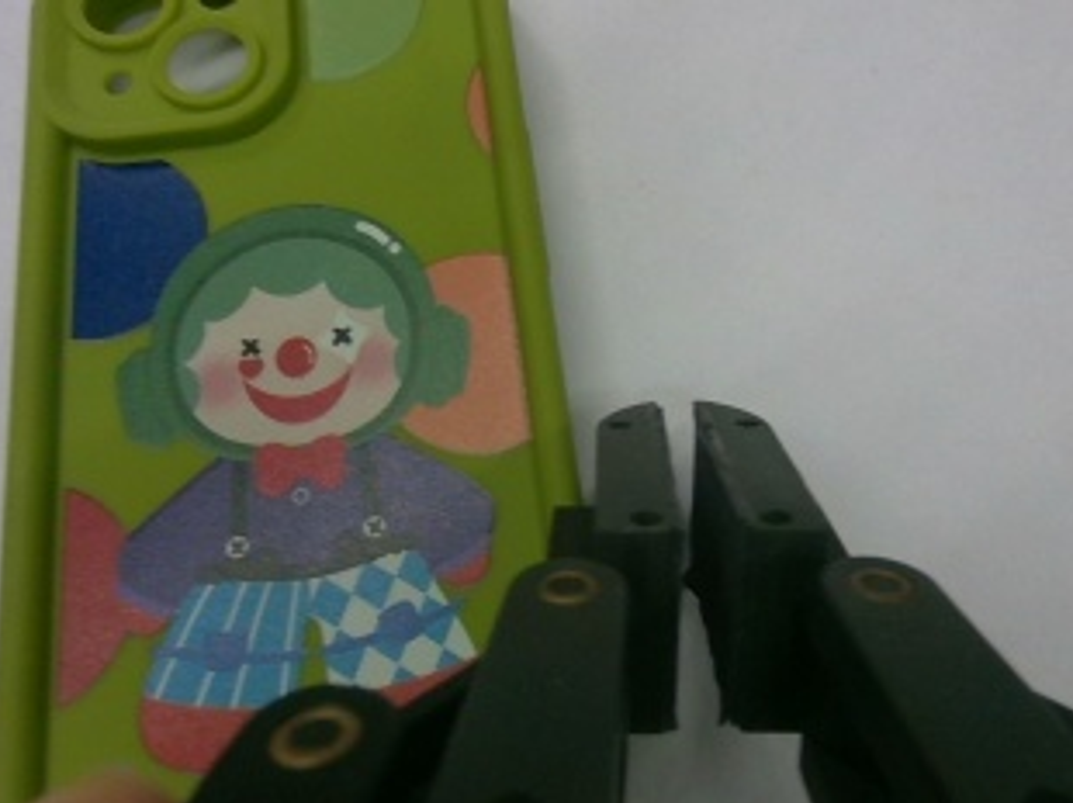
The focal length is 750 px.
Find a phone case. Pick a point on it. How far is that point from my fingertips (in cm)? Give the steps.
Where the fingertips would meet: pixel (680, 465), depth ≈ 11.4 cm
Phone case: pixel (292, 462), depth ≈ 10.5 cm
Forward = object depth - fingertip depth = 10.5 - 11.4 = -0.9 cm
Right of the fingertips ≈ -5.5 cm
Down from the fingertips ≈ -0.1 cm
Distance = √(forward² + right² + down²) = √((-0.9)² + (-5.5)² + (-0.1)²) = 5.6 cm
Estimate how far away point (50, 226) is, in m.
0.11
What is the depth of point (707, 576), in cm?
8.4
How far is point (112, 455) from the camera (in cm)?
10.5
